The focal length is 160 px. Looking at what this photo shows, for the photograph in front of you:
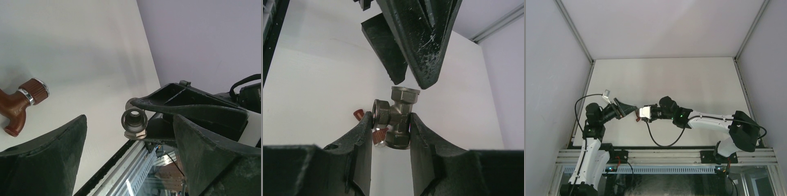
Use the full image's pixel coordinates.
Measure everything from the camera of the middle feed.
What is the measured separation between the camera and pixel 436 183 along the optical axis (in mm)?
65

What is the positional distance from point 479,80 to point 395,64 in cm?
53.3

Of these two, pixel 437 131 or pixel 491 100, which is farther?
pixel 491 100

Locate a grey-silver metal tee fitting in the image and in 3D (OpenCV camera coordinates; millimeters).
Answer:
[399,116], at (4, 16, 136)

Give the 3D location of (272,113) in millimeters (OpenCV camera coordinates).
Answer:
(-192, 25, 248)

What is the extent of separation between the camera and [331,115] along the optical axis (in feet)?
0.959

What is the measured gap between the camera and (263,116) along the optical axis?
24.1 cm

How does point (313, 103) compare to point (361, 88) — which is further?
point (361, 88)

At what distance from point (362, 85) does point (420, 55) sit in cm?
25.8

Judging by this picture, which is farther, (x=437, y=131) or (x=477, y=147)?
(x=477, y=147)

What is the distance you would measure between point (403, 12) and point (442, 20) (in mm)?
26

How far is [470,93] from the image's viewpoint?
0.546 m

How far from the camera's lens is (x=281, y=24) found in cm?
29.8

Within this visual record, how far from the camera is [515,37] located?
1.967ft

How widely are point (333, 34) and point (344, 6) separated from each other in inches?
3.73

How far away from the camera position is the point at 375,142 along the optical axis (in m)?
0.295

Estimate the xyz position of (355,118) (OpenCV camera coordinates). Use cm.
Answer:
(-7.8, 4.1, 31.4)

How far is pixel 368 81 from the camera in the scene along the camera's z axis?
13.95 inches
